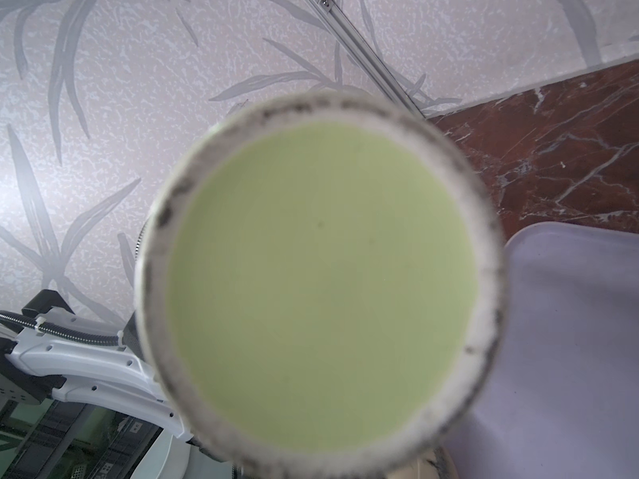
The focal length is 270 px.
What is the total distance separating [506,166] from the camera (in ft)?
1.418

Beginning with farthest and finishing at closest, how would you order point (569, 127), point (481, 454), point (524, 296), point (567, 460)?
point (569, 127) → point (524, 296) → point (481, 454) → point (567, 460)

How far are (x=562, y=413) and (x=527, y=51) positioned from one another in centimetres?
52.2

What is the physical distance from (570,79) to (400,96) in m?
0.381

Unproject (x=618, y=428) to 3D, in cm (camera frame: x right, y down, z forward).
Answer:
(22.0, 13.0, 20.8)

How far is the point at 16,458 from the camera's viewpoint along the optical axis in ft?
5.384

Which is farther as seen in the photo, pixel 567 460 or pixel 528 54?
pixel 528 54

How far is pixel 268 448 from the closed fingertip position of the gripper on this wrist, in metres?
0.023

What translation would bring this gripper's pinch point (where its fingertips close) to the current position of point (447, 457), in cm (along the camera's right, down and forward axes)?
(12.3, 13.8, 16.0)

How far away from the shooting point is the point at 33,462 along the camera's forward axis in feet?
5.494

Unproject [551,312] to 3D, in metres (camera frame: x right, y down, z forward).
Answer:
(0.230, 0.068, 0.278)

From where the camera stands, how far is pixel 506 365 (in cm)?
28.3

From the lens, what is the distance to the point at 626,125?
0.329 meters

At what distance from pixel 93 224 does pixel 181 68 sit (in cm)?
39.0

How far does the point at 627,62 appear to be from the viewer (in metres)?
0.376

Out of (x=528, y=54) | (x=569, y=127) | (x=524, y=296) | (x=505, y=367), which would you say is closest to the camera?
(x=505, y=367)

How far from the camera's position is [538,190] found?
0.368 meters

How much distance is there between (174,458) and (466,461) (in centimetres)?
70.3

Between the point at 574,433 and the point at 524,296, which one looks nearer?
the point at 574,433

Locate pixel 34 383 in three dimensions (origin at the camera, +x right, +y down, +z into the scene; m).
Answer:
(-0.336, 0.159, 0.301)

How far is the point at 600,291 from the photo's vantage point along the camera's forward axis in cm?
25.9

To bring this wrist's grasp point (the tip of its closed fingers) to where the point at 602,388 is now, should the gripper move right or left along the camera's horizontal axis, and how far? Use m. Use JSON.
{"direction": "right", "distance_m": 0.231}

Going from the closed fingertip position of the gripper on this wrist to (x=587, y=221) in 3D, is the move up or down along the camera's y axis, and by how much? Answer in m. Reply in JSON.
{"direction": "up", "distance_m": 0.069}

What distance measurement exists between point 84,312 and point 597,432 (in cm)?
89.2

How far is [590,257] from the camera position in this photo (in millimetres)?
280

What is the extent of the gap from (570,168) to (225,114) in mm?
648

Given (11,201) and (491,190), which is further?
(11,201)
